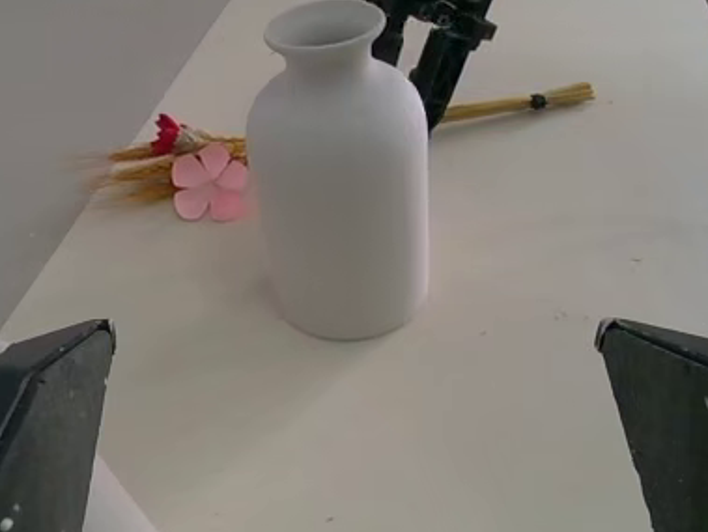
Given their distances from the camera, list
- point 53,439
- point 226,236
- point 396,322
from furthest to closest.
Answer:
1. point 226,236
2. point 396,322
3. point 53,439

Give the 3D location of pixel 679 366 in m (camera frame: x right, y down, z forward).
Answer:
(0.036, 0.011, 0.085)

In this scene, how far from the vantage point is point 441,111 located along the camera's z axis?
456 millimetres

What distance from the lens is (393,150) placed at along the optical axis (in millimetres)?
296

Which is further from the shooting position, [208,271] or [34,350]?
[208,271]

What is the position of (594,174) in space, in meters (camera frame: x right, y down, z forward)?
(0.134, -0.051, 0.429)

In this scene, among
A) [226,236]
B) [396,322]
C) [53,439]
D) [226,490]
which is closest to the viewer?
[53,439]

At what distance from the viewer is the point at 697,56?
527mm

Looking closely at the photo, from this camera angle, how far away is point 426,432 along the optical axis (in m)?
0.30

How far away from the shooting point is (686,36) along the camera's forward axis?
554mm

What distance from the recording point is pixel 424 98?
1.462ft

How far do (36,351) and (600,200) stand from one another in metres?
0.37

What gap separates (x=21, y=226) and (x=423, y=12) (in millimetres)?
271

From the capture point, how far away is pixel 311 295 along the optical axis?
32.7cm

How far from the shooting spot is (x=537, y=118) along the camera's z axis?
478 millimetres

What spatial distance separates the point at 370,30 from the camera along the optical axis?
11.11 inches

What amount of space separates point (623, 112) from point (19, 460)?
470 millimetres

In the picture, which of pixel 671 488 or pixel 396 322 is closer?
pixel 671 488

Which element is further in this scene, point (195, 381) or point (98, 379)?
point (195, 381)

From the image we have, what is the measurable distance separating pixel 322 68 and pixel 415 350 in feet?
0.44

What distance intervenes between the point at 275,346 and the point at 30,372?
0.27 m

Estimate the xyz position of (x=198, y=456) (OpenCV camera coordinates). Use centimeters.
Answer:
(-6.5, 8.1, 30.3)

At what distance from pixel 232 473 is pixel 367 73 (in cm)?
16.8
